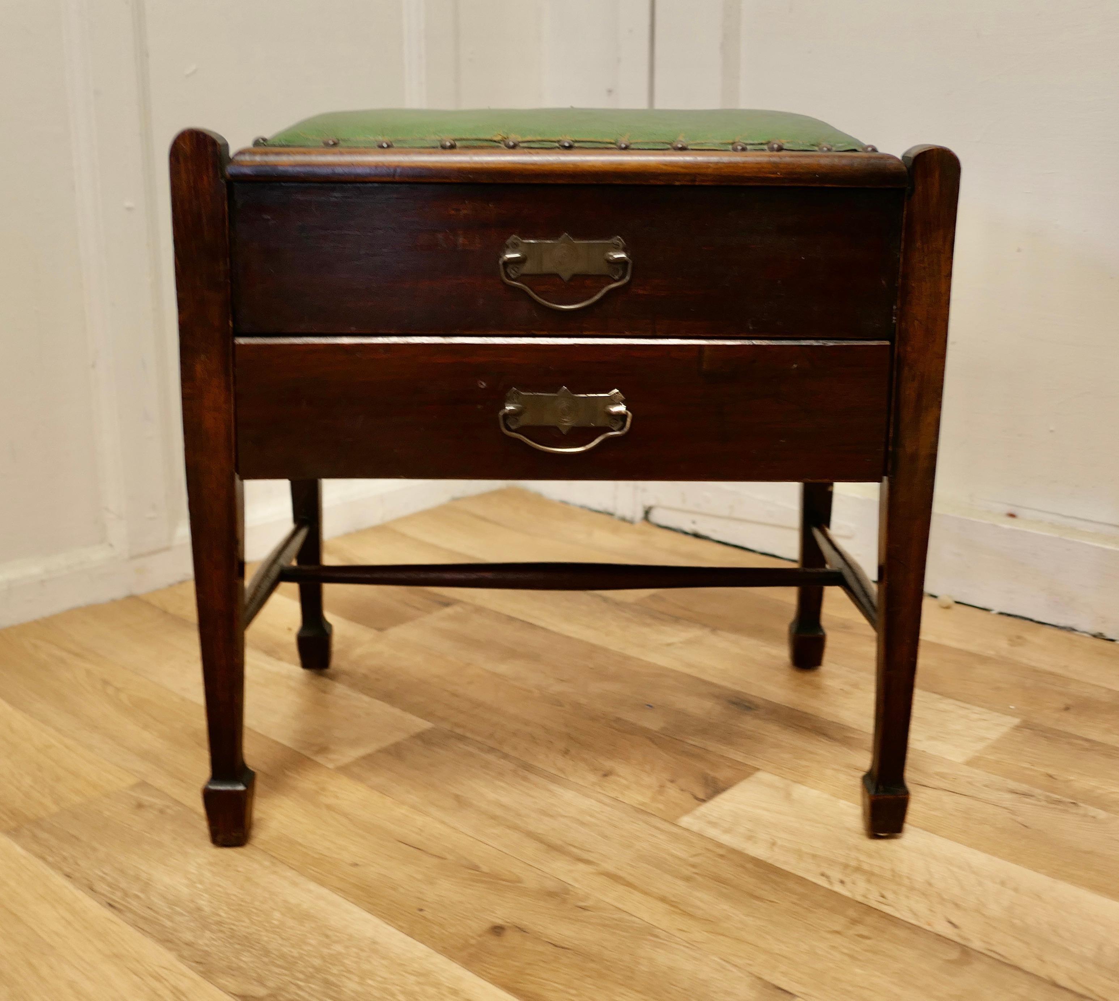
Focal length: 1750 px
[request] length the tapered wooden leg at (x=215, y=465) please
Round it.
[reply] 0.5 meters
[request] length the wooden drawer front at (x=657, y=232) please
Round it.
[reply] 0.5 meters
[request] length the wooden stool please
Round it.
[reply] 0.5 meters
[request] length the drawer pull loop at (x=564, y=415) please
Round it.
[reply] 0.1 meters
